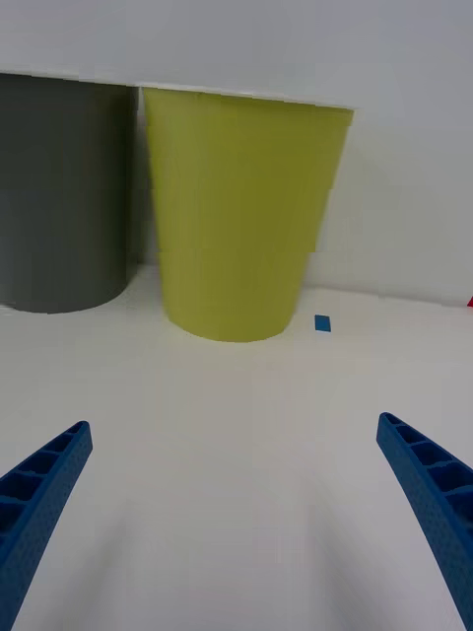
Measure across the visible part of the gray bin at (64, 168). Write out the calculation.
True span ≈ 22.3 cm
Edge pixels: (67, 81), (67, 311)
Span in pixels = 311 - 81 = 230 px
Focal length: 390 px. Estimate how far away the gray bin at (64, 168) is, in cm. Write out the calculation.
Distance from the camera = focal length * true span / span in pixels = 390 * 22.3 / 230 = 37.8 cm
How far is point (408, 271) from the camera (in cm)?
53.9
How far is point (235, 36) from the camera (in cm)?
41.8
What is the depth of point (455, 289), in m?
0.55
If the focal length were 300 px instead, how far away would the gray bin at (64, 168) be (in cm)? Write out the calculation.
Distance from the camera = focal length * true span / span in pixels = 300 * 22.3 / 230 = 29.1 cm
